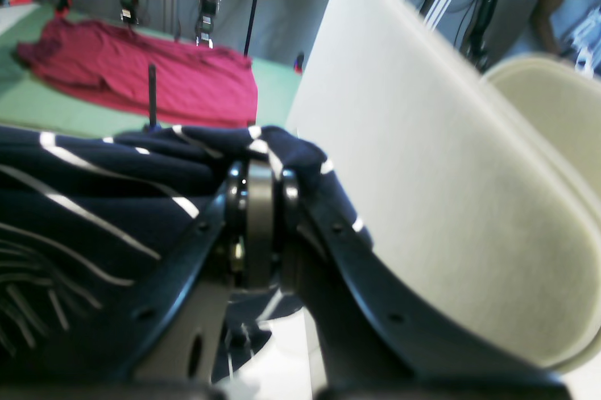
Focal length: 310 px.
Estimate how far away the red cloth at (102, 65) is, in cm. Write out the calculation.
Real size: about 72.4 cm
Edges: (17, 47), (257, 98)
Size in the image = sqrt((257 - 17)^2 + (98 - 47)^2) = 245 px
Depth = focal length * real size / size in the image = 310 * 72.4 / 245 = 91.6 cm
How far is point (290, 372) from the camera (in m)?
0.508
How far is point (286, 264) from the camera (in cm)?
9.9
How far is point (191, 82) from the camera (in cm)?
97.6
